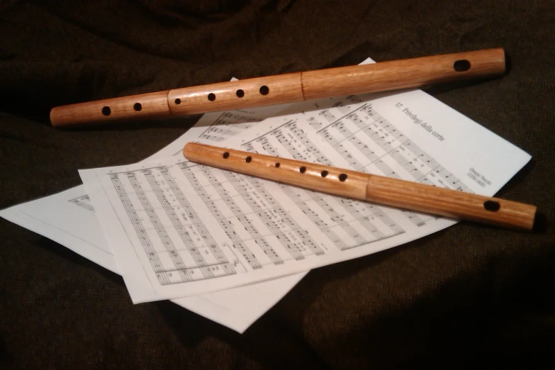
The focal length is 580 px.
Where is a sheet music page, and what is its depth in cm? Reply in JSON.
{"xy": [292, 221], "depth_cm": 39.7}
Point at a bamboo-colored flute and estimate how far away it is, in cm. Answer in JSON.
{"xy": [288, 87], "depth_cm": 44.6}
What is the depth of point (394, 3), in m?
0.48
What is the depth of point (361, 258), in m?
0.37
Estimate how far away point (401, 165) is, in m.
0.40
